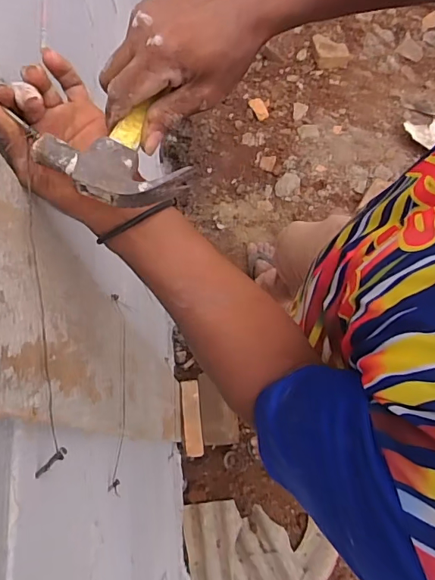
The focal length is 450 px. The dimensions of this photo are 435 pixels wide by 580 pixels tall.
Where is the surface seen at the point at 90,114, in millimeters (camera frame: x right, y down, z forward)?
(-101, -140, 362)

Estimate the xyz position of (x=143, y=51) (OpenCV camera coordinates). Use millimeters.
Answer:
(-48, -155, 295)

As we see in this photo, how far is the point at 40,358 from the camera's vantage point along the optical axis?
356mm

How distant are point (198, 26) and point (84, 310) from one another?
30.0cm

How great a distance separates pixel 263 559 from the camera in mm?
1203

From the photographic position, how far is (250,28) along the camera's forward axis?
0.309 meters

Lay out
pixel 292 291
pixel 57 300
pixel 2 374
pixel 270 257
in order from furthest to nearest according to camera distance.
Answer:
1. pixel 270 257
2. pixel 292 291
3. pixel 57 300
4. pixel 2 374

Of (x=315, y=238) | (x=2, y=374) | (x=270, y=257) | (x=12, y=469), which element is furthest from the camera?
(x=270, y=257)

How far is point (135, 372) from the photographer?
721mm

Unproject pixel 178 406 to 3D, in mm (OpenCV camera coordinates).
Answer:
(-108, 322, 1257)

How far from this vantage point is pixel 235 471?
1302 mm

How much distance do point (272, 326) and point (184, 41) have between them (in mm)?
226

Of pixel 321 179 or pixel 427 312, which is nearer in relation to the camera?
pixel 427 312

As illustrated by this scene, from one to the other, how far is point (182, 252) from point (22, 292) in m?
0.124

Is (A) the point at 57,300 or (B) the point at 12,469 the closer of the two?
(B) the point at 12,469

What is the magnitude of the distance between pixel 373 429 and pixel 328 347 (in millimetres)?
204

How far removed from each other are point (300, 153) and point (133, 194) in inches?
48.77

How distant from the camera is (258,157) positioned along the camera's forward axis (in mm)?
1476

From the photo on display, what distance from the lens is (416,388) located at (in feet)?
0.657

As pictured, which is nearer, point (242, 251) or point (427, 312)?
point (427, 312)

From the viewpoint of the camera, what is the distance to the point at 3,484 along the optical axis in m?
0.325

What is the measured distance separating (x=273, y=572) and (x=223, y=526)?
16.8 centimetres

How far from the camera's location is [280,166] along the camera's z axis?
1.449 m
